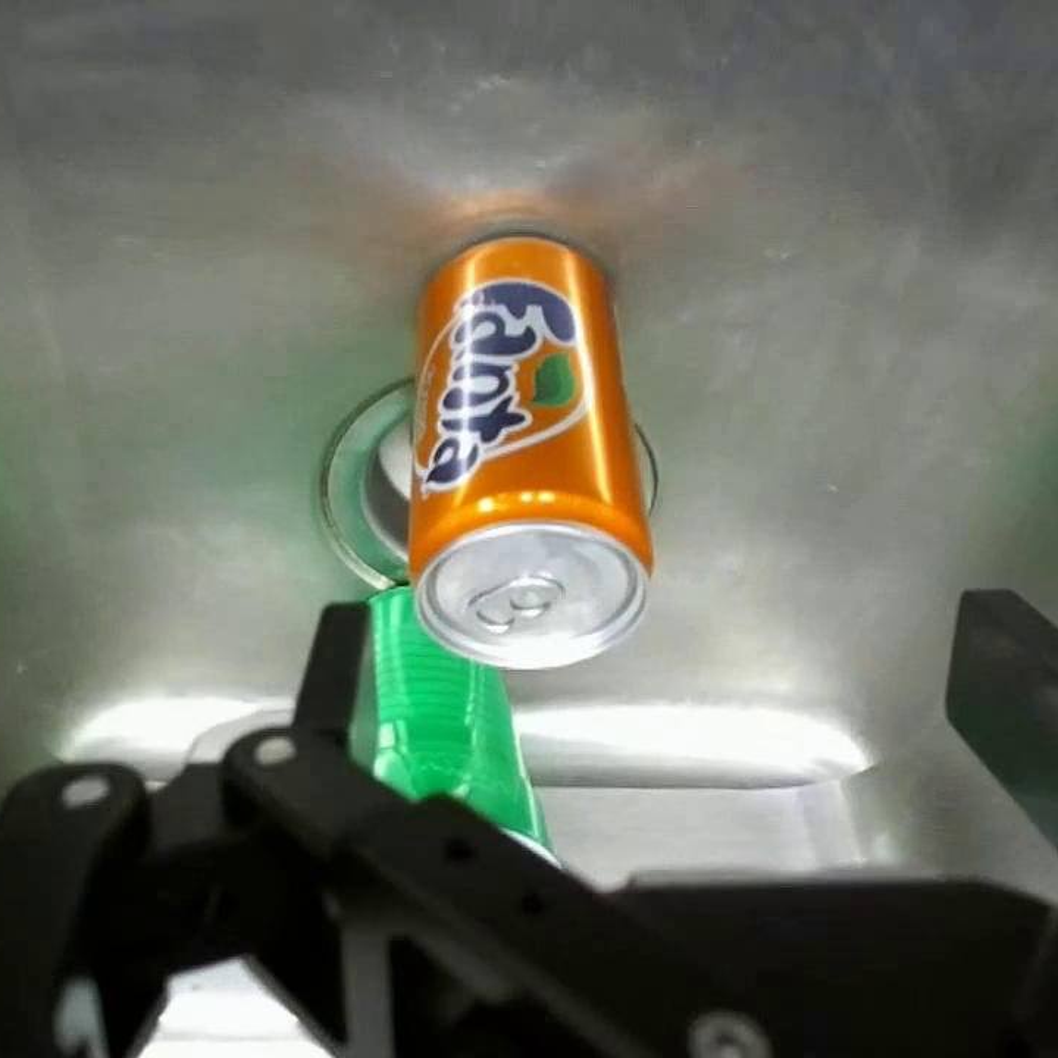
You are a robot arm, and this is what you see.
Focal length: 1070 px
Query: In this image, which is closer: the drain or the orange cylindrical can?
A: the drain B: the orange cylindrical can
Result: B
Query: width of the orange cylindrical can?
A: 0.03 meters B: 0.05 meters
Result: B
Query: What is the longest measurement of the orange cylindrical can?
A: 0.06 meters B: 0.23 meters C: 0.11 meters D: 0.46 meters
Result: C
